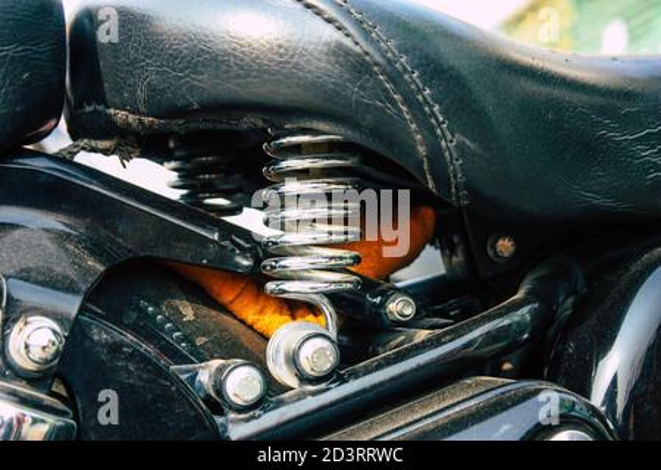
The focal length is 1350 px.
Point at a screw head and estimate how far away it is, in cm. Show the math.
Position in the image: (35, 344)
Opposite edges: (16, 366), (55, 322)
Size in the image = √((55 − 16)² + (366 − 322)²) = 59 px
Physical size ≈ 4.0 cm
Depth = focal length × physical size / size in the image = 1350 × 4.0 / 59 = 91.5 cm
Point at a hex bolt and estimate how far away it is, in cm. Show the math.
Position in the image: (301, 354)
Opposite edges: (266, 357), (338, 351)
Size in the image = √((338 − 266)² + (357 − 351)²) = 72 px
Physical size ≈ 5.4 cm
Depth = focal length × physical size / size in the image = 1350 × 5.4 / 72 = 101.3 cm
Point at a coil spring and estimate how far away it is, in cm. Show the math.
Position in the image: (318, 222)
Opposite edges: (306, 135), (334, 337)
Size in the image = √((334 − 306)² + (337 − 135)²) = 204 px
Physical size ≈ 15.5 cm
Depth = focal length × physical size / size in the image = 1350 × 15.5 / 204 = 102.6 cm
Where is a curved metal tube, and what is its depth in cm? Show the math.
Position in the image: (417, 360)
Opposite edges: (226, 436), (579, 284)
Size in the image = √((579 − 226)² + (436 − 284)²) = 384 px
Physical size ≈ 29.9 cm
Depth = focal length × physical size / size in the image = 1350 × 29.9 / 384 = 105.1 cm
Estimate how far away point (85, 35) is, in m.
1.022
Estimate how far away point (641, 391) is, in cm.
105.8
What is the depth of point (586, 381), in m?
1.072
